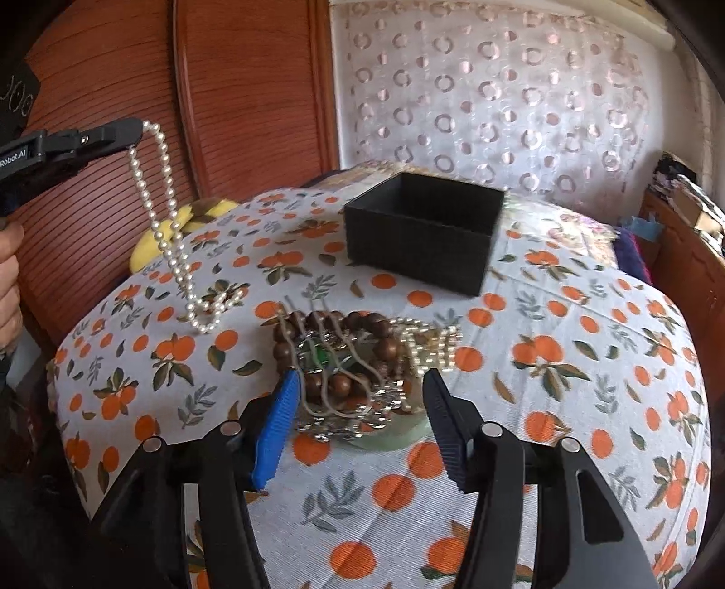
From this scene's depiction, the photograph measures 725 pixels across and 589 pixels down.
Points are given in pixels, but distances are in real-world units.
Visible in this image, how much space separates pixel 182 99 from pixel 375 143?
5.773ft

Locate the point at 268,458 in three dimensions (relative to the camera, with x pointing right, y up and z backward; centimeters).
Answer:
(-2.7, -4.3, -6.8)

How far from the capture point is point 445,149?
1.791 m

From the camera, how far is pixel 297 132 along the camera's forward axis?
1060mm

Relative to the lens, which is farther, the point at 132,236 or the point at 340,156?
the point at 340,156

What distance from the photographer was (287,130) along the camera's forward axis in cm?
100.5

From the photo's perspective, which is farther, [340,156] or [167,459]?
[340,156]

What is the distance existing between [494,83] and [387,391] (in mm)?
2113

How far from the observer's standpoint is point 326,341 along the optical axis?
0.556 feet

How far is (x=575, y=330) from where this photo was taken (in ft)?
0.591

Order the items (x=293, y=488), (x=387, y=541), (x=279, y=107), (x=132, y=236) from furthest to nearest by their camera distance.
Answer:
(x=279, y=107) → (x=132, y=236) → (x=293, y=488) → (x=387, y=541)

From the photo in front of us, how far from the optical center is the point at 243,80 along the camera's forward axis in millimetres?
701

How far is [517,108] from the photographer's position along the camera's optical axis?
4.296ft

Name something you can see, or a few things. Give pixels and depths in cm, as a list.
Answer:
- black open box [423, 231]: 20.3 cm
- orange-print cloth [566, 363]: 16.0 cm
- wooden wardrobe [253, 99]: 78.7 cm

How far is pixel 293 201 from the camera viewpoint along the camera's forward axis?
1.329 ft

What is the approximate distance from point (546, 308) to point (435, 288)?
0.102 meters

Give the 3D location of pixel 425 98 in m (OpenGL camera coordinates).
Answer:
(0.467, 1.514, -1.585)

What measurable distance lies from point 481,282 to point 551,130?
1995mm
